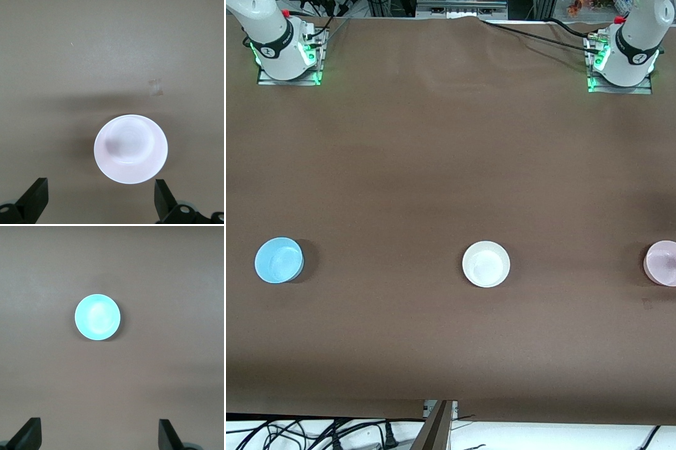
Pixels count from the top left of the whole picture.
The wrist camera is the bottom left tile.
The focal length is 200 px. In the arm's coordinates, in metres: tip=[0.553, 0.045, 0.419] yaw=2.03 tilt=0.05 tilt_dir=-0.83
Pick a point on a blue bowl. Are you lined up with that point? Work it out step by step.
Blue bowl: at (97, 317)
Going straight down, the gripper lands at: (116, 352)
Error right in the image ~ -0.051 m
Error up in the image ~ 0.101 m
Image right, in the arm's axes = (cos(yaw), sin(yaw)) = (cos(2.03), sin(2.03)) = (-0.443, 0.896)
Image up, in the arm's axes = (-sin(yaw), cos(yaw)) = (-0.896, -0.443)
Move = error right * image right + error up * image up = -0.051 * (-0.443, 0.896) + 0.101 * (-0.896, -0.443) = (-0.068, -0.090) m
Goal = tip + move = (0.553, 0.045) + (-0.068, -0.090) = (0.485, -0.045) m
Distance to move = sqrt((-0.068)**2 + (-0.090)**2) = 0.113 m
Lined up (within 0.02 m)? 0.113 >= 0.02, so no
